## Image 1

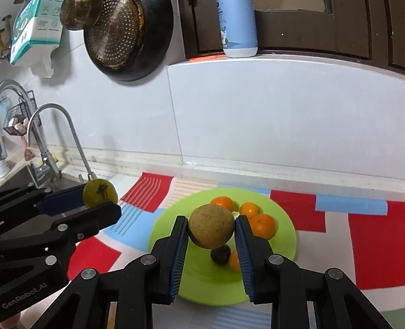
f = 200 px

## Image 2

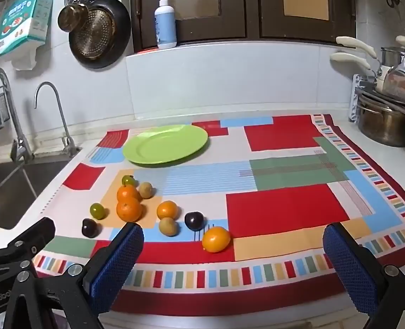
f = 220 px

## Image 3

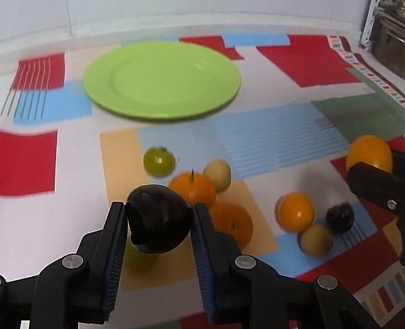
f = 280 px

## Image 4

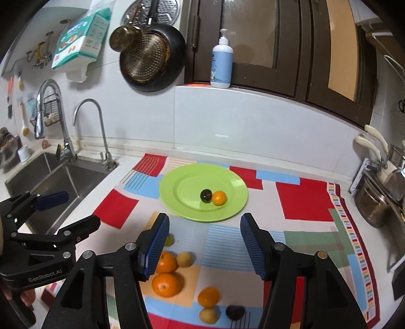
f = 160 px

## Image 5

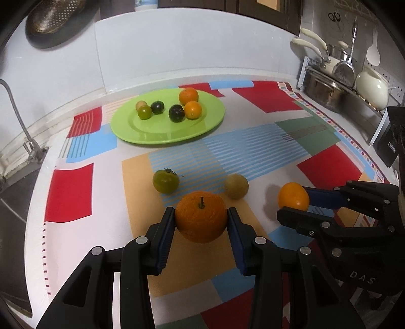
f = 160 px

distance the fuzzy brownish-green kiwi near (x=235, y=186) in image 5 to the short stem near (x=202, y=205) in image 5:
7 cm
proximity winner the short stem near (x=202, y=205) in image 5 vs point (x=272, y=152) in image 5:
the short stem near (x=202, y=205) in image 5
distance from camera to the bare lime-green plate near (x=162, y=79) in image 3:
37 cm
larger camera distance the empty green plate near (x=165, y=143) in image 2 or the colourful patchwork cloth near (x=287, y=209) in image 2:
the empty green plate
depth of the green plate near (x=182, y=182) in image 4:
41 cm
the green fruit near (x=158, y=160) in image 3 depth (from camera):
24 cm
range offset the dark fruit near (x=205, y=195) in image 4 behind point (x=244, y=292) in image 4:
15 cm
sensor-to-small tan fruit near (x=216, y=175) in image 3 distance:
23 cm
